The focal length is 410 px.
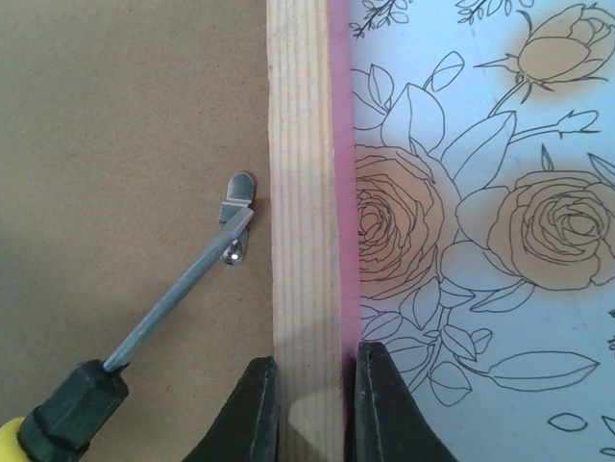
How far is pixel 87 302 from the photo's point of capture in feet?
0.392

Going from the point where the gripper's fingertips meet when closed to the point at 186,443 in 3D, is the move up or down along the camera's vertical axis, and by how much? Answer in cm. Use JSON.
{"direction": "down", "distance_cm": 2.2}

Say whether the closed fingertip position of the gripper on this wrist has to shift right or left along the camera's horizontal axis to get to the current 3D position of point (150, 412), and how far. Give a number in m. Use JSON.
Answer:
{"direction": "left", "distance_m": 0.042}

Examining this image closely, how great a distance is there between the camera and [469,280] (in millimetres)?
96

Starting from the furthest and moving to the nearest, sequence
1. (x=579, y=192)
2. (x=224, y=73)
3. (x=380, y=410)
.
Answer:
1. (x=224, y=73)
2. (x=579, y=192)
3. (x=380, y=410)

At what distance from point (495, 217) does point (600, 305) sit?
2.7cm

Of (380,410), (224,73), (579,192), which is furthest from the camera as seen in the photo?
(224,73)

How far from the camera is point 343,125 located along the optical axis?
98 millimetres

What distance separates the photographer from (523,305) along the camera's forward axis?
9.1 cm

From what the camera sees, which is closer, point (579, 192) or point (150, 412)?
point (579, 192)

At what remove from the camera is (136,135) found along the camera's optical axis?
0.117m

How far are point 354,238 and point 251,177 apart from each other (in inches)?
1.17

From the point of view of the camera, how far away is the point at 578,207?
0.293 feet

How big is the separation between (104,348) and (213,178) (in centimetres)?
5.9

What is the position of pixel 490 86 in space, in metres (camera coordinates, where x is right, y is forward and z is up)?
(0.042, 0.097, 0.034)

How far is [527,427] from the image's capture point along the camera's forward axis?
89 mm

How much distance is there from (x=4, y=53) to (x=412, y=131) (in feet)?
0.460

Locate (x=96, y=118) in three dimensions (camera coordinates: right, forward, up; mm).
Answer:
(-64, 123, 34)

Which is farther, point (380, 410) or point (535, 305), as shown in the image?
point (535, 305)

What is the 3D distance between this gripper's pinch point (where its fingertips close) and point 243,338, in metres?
0.018

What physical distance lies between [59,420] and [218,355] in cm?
3.7

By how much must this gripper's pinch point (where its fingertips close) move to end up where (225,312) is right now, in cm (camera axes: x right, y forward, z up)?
(-1.9, 1.0, 1.4)

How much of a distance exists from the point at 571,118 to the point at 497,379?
0.059 metres

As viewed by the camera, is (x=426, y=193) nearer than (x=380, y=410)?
No

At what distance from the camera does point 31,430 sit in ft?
0.267

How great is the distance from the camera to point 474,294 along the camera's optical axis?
0.095 metres

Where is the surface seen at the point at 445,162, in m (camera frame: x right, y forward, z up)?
(0.033, 0.099, 0.016)
